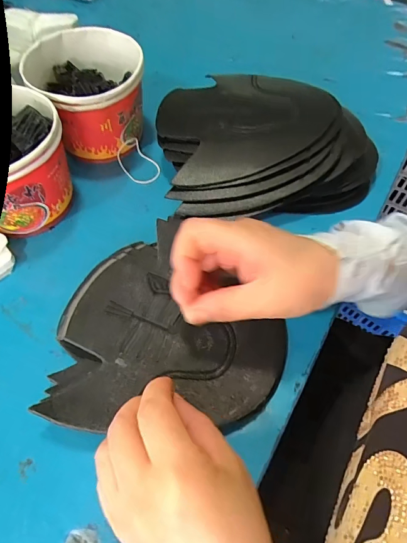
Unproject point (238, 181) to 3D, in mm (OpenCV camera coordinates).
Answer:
(34, -86, 351)

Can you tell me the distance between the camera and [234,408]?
0.266 metres

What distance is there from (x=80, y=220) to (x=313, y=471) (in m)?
0.330

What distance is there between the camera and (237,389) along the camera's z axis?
0.274 m

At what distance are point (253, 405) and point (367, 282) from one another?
12.0 centimetres

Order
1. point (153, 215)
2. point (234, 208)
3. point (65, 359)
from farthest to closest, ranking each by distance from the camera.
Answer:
point (153, 215), point (234, 208), point (65, 359)

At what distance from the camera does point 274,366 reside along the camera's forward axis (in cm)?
28.4

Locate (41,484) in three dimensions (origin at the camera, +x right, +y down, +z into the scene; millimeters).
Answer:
(-113, 148, 254)

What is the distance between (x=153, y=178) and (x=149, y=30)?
30.4 cm

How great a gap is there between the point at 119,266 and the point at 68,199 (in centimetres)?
9.6

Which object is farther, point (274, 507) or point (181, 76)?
point (181, 76)

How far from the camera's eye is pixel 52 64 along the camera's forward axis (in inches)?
15.55

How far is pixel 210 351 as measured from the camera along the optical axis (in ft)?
0.946

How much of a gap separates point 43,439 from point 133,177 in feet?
0.886

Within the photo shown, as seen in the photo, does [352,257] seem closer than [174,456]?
No

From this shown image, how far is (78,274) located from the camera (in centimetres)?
34.8

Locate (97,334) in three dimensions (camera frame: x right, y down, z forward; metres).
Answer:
(-0.085, 0.050, 0.292)

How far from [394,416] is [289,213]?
23.2 centimetres

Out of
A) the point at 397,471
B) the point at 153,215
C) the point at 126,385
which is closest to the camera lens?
the point at 397,471

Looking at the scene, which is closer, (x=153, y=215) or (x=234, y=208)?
(x=234, y=208)

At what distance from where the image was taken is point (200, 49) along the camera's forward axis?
0.563 m

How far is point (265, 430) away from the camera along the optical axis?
0.275 metres

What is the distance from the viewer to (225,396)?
0.887ft
